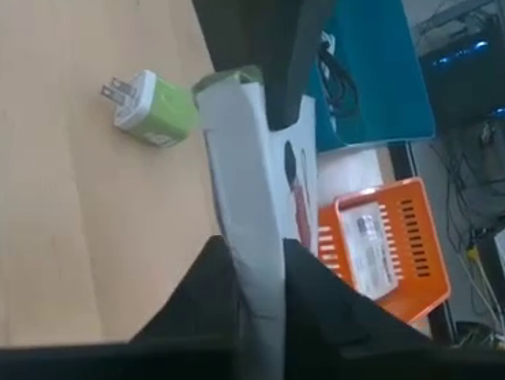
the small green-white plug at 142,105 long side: 6 centimeters
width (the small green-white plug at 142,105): 4 centimeters
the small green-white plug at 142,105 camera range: 26 centimeters
